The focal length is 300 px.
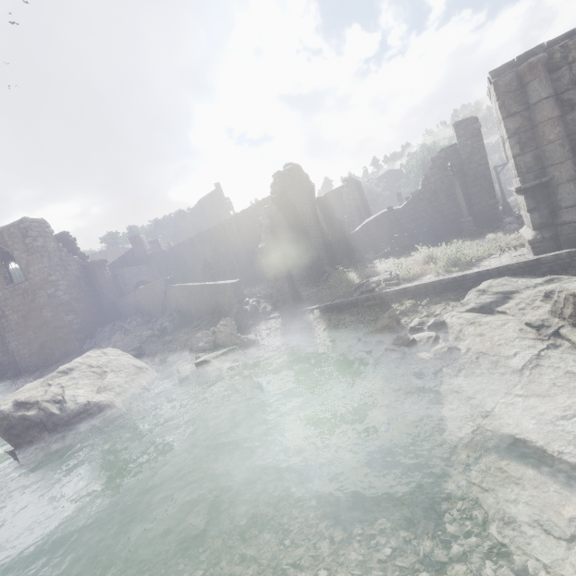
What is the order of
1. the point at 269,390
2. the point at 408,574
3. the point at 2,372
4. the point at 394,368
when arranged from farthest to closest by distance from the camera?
the point at 2,372 > the point at 269,390 > the point at 394,368 > the point at 408,574

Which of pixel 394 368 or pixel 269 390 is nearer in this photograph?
pixel 394 368

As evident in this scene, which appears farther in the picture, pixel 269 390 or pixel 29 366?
pixel 29 366

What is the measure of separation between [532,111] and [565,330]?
705 cm

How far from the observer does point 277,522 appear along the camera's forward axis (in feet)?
19.4

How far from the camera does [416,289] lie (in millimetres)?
11242

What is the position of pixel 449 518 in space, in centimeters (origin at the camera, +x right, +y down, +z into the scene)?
(257, 366, 473)

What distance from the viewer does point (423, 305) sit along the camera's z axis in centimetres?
1048

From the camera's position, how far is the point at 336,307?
13282mm

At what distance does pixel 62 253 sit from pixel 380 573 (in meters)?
30.0

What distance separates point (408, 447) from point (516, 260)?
7.74m

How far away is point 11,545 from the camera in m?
7.80

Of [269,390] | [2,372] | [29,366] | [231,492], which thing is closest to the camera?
[231,492]

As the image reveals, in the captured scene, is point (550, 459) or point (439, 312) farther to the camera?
point (439, 312)

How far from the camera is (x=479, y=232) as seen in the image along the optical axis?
1880cm

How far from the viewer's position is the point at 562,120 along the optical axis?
29.1 feet

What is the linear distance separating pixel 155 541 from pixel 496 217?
22.8 metres

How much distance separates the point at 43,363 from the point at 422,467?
2929 centimetres

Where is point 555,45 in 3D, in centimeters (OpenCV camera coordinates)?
(779, -707, 873)

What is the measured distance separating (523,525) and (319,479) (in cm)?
366

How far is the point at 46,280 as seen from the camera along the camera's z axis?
75.8ft

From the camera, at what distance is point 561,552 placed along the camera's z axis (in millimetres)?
3734

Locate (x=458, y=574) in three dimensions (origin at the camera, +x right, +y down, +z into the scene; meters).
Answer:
(2.33, 3.92, 4.07)
